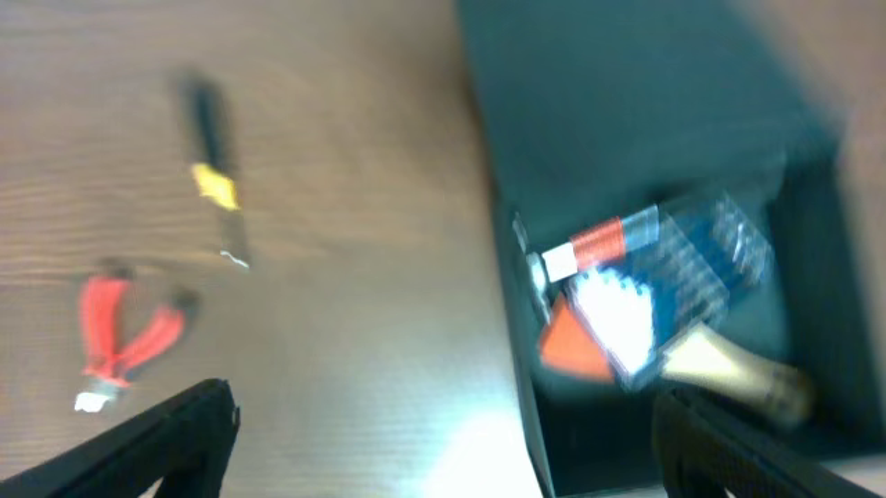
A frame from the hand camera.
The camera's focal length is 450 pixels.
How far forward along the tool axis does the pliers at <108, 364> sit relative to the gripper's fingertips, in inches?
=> 7.6 in.
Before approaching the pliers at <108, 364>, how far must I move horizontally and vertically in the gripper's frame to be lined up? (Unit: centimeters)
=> Left 25.7 cm, then down 15.5 cm.
